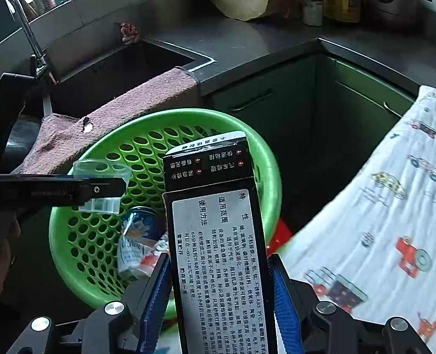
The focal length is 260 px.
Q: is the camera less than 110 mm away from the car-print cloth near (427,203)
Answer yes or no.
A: No.
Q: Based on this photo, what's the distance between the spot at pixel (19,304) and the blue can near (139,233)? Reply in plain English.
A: As the crow flies, the spot at pixel (19,304) to the blue can near (139,233) is 424 mm.
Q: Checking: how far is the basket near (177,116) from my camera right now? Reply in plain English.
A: The photo places the basket near (177,116) at a depth of 346 mm.
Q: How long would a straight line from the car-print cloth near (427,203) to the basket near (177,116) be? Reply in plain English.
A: From the car-print cloth near (427,203) to the basket near (177,116) it is 334 mm.
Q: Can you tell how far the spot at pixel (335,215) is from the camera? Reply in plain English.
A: Relative to the camera, the spot at pixel (335,215) sits at a depth of 226 mm.
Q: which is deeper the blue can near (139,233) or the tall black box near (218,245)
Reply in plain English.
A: In this photo, of the blue can near (139,233) and the tall black box near (218,245), the more distant one is the blue can.
